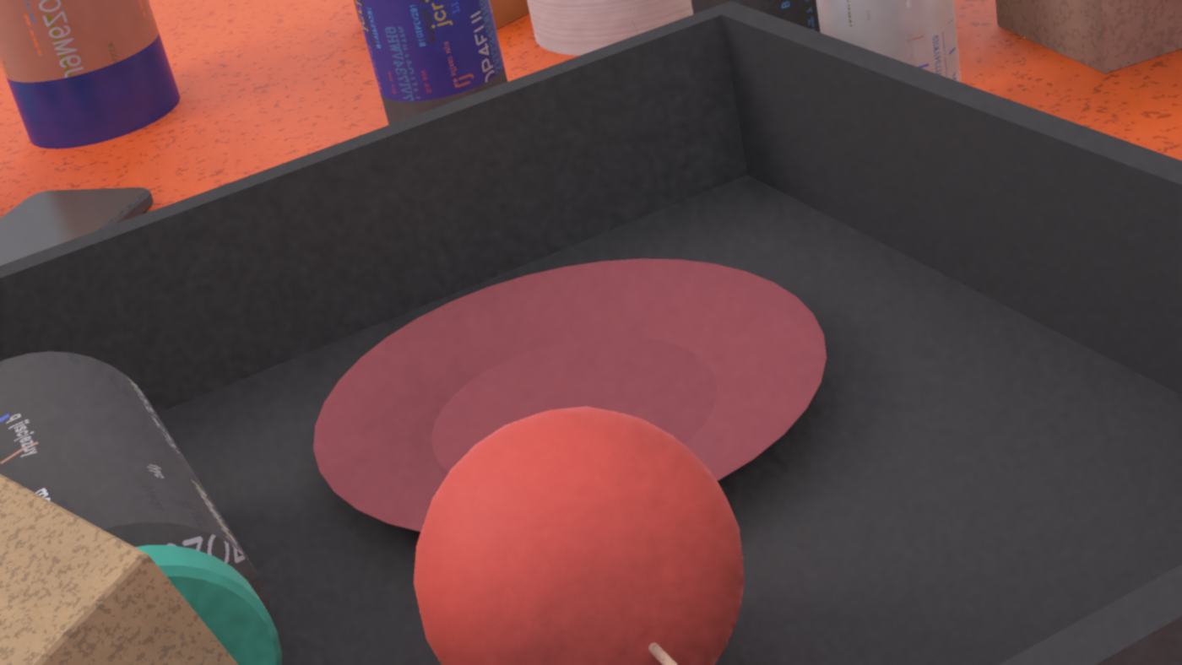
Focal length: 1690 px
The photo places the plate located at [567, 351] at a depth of 0.606 m.
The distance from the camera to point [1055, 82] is 0.751 m.
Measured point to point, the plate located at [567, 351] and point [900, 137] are 0.141 m apart.
